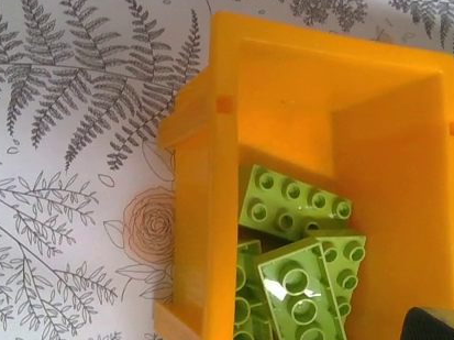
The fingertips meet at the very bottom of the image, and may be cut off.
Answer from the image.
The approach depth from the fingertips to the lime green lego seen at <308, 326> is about 3.3 inches.
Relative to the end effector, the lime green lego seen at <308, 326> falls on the right.
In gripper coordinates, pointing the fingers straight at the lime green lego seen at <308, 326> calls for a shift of 2.3 inches to the right and 3.3 inches down.
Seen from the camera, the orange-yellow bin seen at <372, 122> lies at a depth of 9.0 inches.
